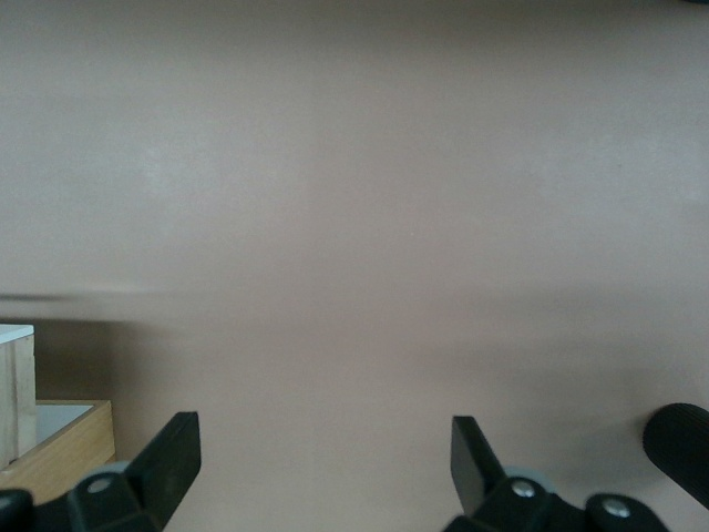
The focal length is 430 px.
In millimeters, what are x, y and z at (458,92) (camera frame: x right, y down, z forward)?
(121, -211, 514)

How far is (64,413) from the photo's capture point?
0.533 metres

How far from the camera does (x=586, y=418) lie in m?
0.561

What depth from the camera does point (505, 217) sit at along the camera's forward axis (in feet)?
1.742

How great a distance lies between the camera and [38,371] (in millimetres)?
562

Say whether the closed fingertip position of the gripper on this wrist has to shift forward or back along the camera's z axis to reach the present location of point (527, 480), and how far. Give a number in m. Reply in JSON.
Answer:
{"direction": "back", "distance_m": 0.058}

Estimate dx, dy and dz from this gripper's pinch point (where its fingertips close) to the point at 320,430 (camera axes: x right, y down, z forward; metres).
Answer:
(-0.038, 0.156, 0.403)

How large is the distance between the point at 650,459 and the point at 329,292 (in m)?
0.478

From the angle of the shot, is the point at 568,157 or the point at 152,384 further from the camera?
the point at 152,384

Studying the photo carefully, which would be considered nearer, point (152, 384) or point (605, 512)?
point (605, 512)

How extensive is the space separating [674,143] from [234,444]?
67.7cm

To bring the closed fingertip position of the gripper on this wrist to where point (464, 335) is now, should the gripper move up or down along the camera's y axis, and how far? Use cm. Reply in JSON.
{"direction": "down", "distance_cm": 2.7}

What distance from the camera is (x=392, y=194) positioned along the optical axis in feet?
1.737

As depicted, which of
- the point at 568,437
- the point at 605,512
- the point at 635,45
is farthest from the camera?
the point at 568,437

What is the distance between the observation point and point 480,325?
548 mm

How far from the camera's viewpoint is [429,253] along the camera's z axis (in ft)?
1.763

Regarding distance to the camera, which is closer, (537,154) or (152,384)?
(537,154)

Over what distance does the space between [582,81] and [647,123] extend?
0.096m

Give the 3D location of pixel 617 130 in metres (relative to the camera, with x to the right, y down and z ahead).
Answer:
(0.317, -0.167, 0.517)

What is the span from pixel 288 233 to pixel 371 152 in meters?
0.143

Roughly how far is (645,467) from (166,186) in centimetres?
72.4

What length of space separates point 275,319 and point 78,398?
28.8 centimetres

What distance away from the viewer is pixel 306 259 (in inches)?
21.27

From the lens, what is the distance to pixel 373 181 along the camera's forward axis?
52.8cm

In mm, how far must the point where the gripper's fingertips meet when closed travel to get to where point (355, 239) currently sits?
385

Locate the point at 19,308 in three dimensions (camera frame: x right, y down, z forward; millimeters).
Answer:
(-440, 53, 552)

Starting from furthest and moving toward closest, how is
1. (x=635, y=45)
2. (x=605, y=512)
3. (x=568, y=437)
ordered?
(x=568, y=437) > (x=635, y=45) > (x=605, y=512)
